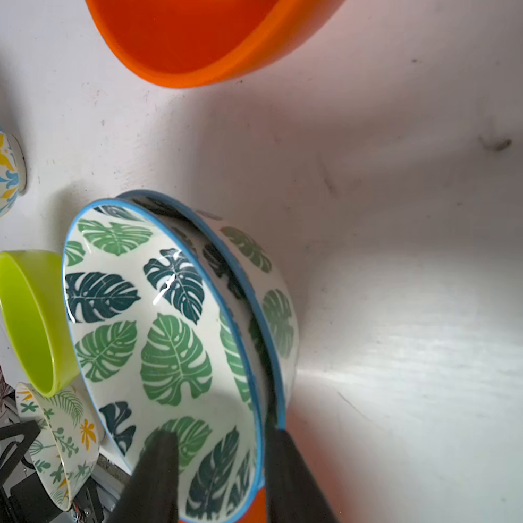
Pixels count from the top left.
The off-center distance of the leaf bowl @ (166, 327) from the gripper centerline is three centimetres left.
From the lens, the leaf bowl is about nineteen centimetres away.
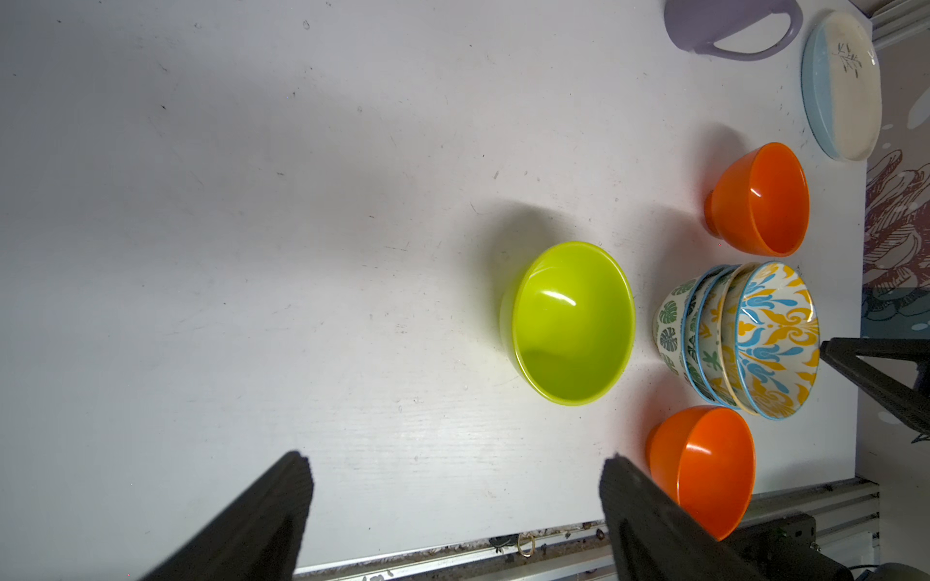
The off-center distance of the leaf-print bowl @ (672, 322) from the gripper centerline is twenty centimetres right.
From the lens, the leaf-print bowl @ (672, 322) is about thirty centimetres away.
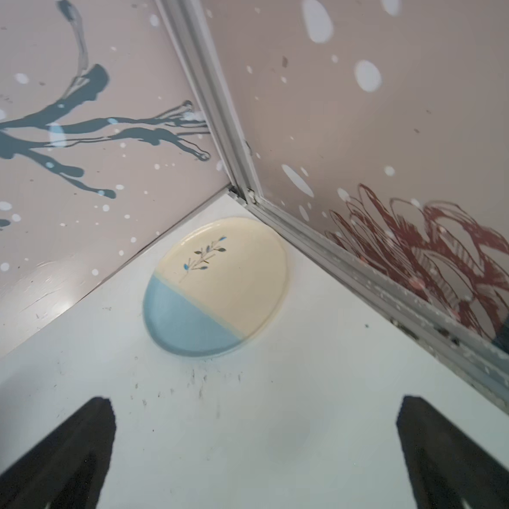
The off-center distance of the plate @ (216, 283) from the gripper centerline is five centimetres left.
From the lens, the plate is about thirty-nine centimetres away.
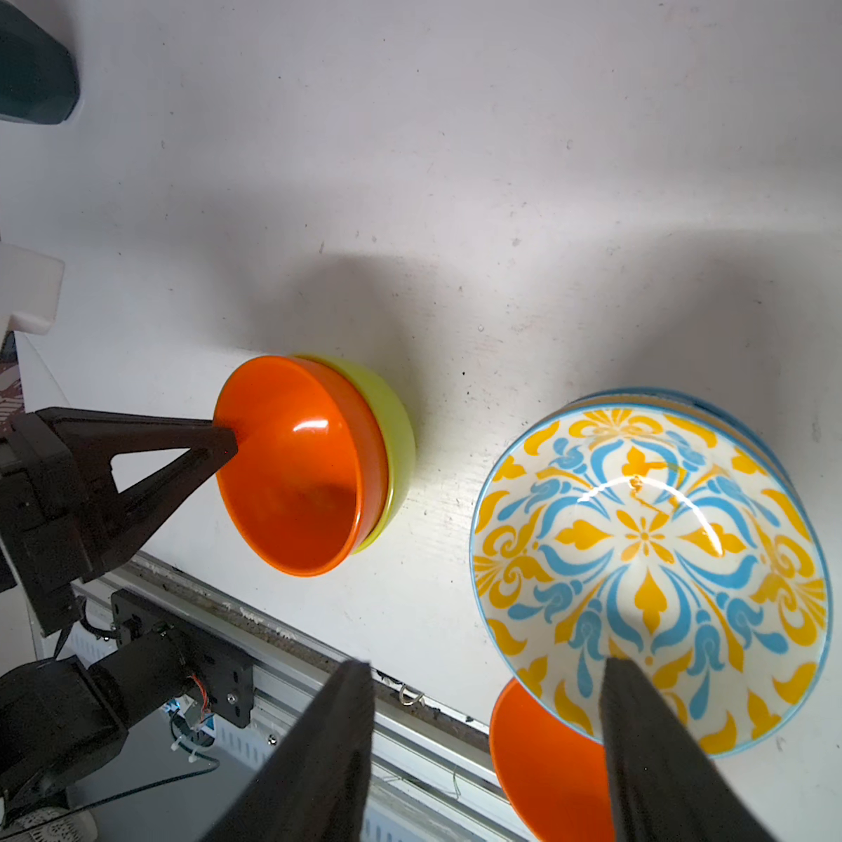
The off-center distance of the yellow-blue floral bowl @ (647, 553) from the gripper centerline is seven centimetres right.
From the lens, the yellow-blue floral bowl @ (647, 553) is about twenty centimetres away.
